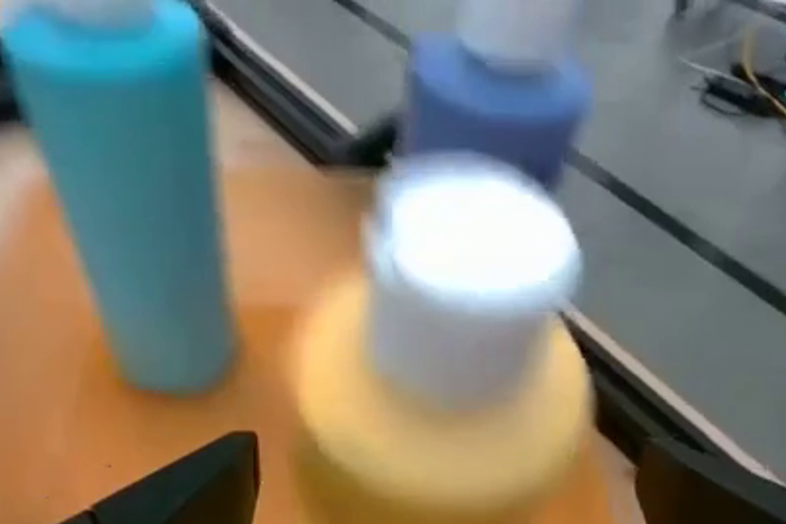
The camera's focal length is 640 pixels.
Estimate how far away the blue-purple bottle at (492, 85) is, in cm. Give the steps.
Real size ≈ 4.8 cm
Endpoints: (410, 75), (590, 97)
Apparent size = √((590 − 410)² + (97 − 75)²) = 181 px
Distance from the camera = focal length × real size / apparent size = 640 × 4.8 / 181 = 17.0 cm
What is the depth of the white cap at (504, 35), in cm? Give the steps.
Real size ≈ 2.8 cm
Endpoints: (459, 35), (572, 35)
Apparent size = 572 − 459 = 113 px
Distance from the camera = focal length × real size / apparent size = 640 × 2.8 / 113 = 15.9 cm
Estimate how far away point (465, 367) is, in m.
0.083
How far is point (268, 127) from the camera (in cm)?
38.6
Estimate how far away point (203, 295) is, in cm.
22.5
